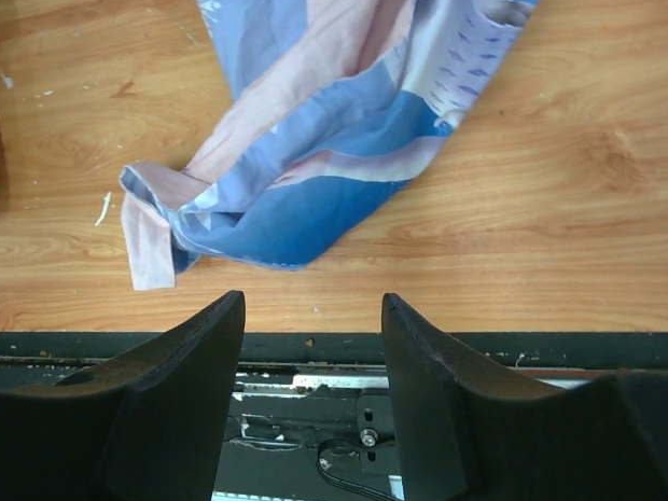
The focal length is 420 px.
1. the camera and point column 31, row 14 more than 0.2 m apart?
yes
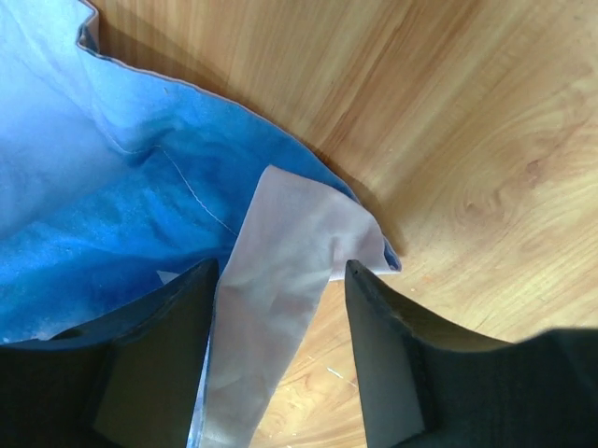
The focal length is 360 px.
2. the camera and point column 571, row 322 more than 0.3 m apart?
no
